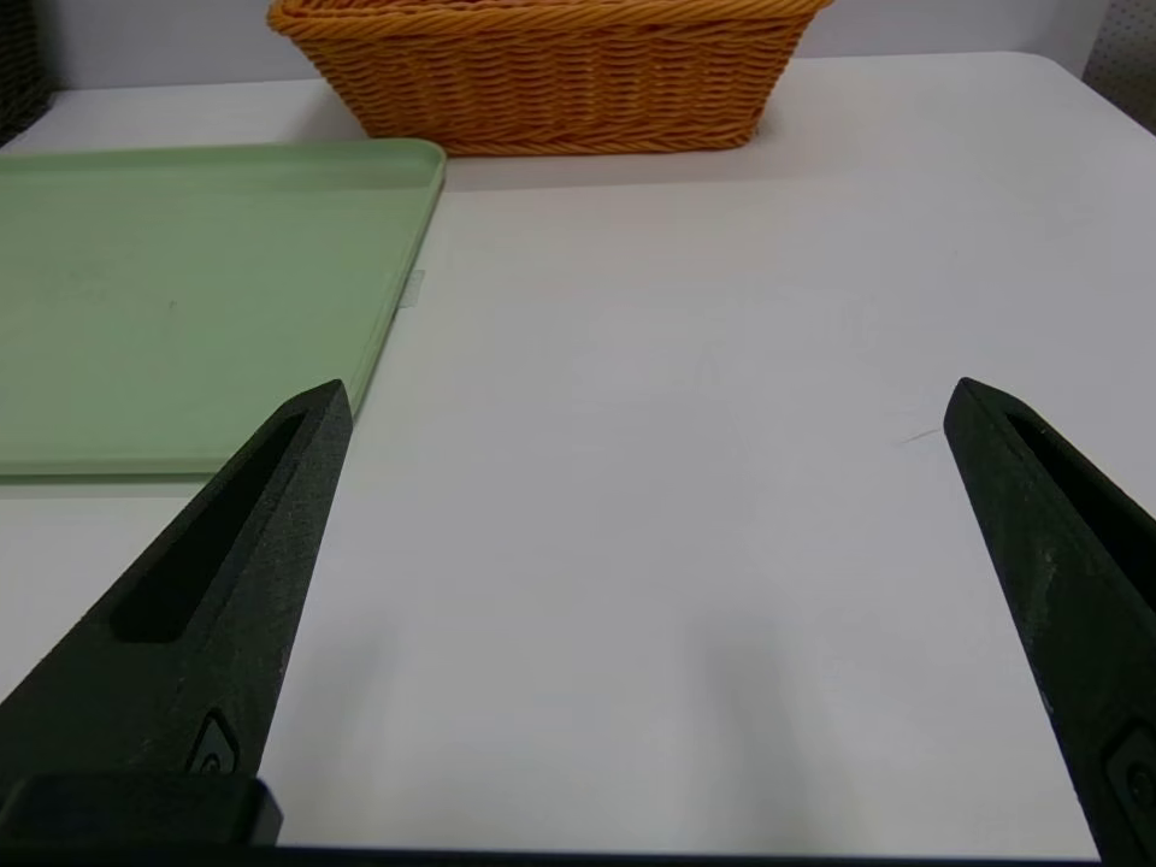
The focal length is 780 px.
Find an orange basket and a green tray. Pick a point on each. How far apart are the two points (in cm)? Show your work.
Orange basket: pixel (489, 76), depth ≈ 40.8 cm
Green tray: pixel (76, 308), depth ≈ 35.3 cm
Offset across the image ≈ 22.4 cm
Depth offset = 40.8 - 35.3 = 5.5 cm
Total distance = √(offset across the image² + depth offset²) = √(22.4² + 5.5²) = 23.1 cm
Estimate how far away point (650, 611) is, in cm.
21.8
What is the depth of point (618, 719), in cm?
19.5
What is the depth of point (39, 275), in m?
0.378
